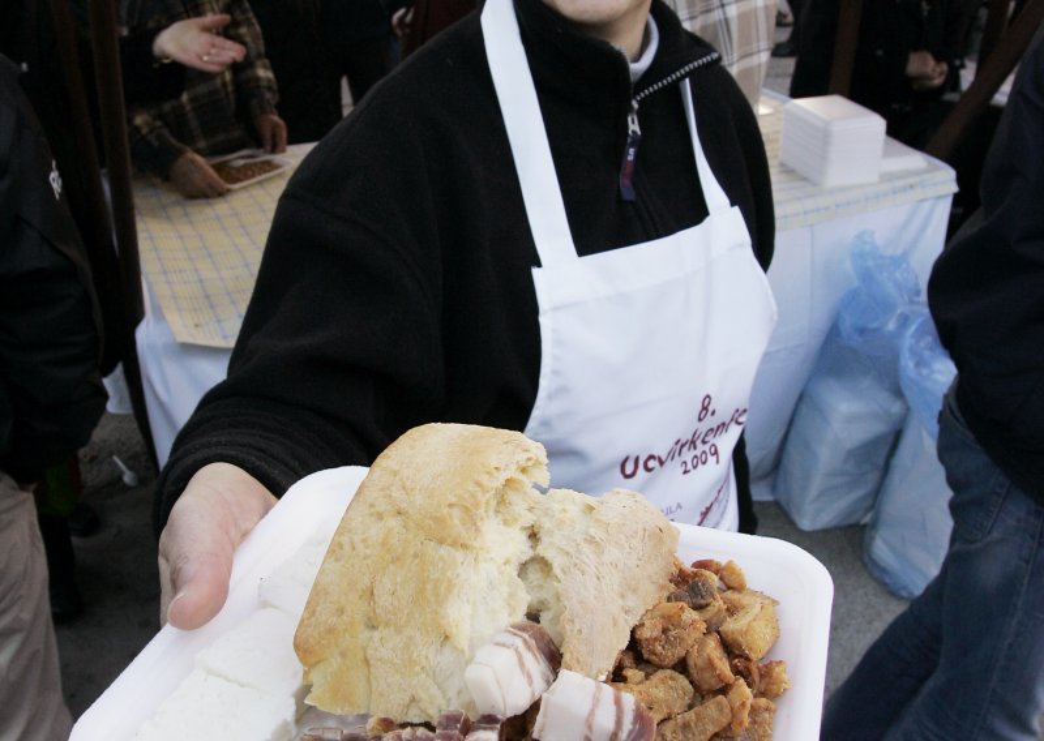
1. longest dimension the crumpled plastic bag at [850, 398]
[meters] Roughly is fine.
approximately 0.5 m
